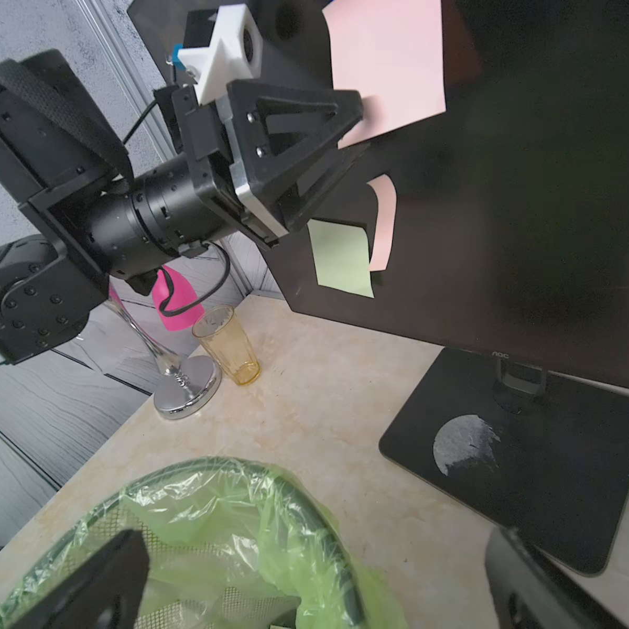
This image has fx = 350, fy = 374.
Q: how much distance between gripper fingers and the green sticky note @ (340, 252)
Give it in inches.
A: About 11.4 inches straight-line.
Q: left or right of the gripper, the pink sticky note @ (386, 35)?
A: That's right.
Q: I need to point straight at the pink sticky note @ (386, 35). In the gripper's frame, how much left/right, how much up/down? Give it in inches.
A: Move 1.4 inches right and 5.4 inches up.
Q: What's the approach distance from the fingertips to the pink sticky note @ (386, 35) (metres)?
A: 0.187 metres more.
